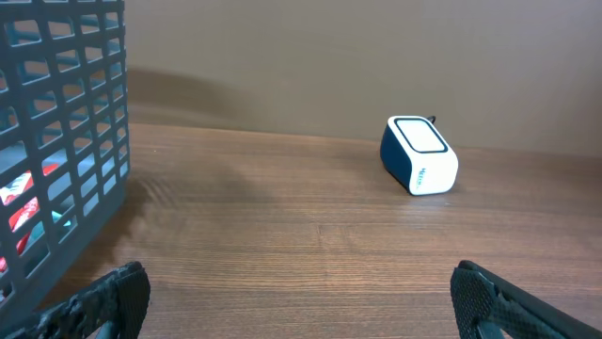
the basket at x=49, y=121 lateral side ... left
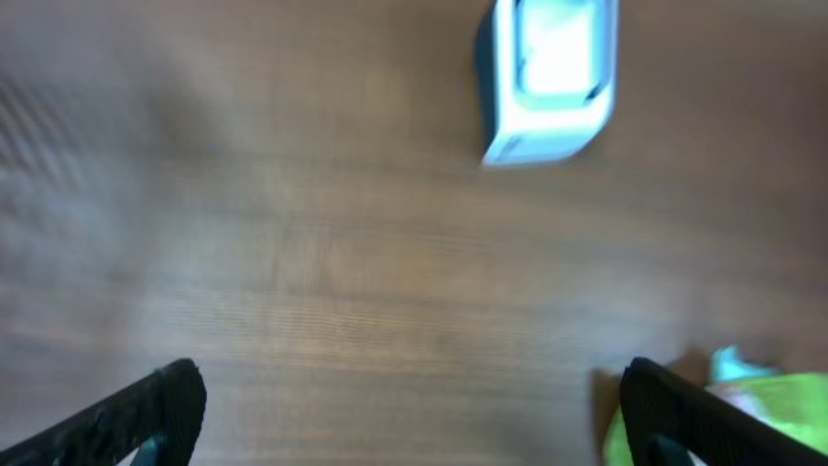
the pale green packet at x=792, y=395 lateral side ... right
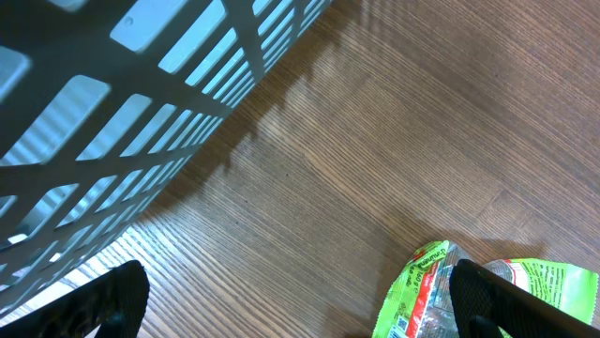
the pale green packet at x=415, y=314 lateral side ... right
